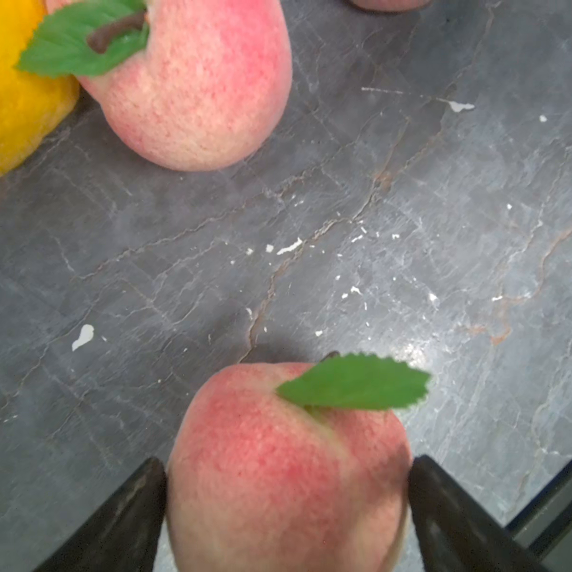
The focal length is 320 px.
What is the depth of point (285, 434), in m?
0.083
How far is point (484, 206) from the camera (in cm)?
17.8
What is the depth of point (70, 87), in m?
0.121
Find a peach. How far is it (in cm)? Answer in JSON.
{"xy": [286, 479], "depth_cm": 7.7}
